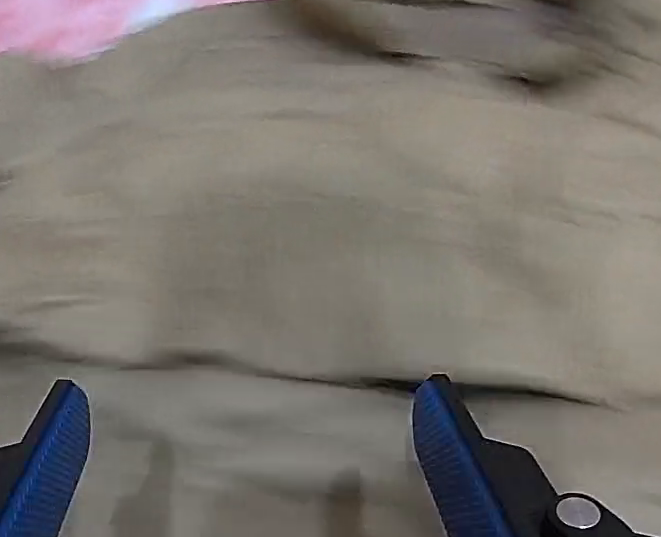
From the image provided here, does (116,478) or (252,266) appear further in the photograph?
(252,266)

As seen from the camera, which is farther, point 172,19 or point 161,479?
point 172,19

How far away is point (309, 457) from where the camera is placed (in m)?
0.178

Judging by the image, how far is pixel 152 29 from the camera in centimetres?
38.6

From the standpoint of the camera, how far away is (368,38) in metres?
0.328

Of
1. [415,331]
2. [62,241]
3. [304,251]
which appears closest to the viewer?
[415,331]

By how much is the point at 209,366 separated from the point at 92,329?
0.187 ft

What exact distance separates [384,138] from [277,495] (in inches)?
7.05

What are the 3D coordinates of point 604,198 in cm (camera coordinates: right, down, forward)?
(10.6, -2.5, 22.1)

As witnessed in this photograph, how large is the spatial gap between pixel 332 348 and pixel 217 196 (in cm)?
10.0

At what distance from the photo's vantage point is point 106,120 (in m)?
0.336

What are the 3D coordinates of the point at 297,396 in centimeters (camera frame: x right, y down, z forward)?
(-1.0, 4.1, 19.4)

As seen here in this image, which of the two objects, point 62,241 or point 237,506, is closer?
point 237,506

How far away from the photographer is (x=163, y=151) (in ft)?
1.003

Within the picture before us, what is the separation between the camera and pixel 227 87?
34.2cm

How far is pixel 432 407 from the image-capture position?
0.112m

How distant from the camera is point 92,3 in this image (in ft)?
1.512

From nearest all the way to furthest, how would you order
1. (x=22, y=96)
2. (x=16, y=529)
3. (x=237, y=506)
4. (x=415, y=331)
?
(x=16, y=529) < (x=237, y=506) < (x=415, y=331) < (x=22, y=96)

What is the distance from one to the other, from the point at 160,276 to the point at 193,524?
0.349 ft

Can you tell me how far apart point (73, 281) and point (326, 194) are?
116 mm

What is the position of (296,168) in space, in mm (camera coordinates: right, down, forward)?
(-15, -46, 280)

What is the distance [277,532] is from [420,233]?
0.426 ft

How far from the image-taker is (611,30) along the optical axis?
0.867 ft
